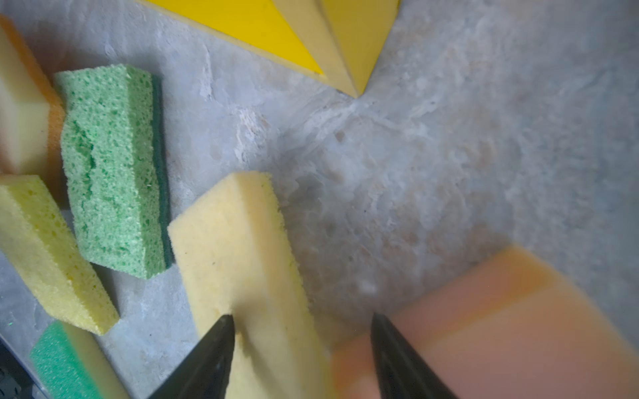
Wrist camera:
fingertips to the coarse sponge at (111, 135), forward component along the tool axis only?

6.7 centimeters

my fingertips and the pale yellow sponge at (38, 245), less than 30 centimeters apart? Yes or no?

yes

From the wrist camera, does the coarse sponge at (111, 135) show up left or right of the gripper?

left

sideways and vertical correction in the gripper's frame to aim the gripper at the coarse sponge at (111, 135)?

left: 10.5 centimeters and up: 6.1 centimeters

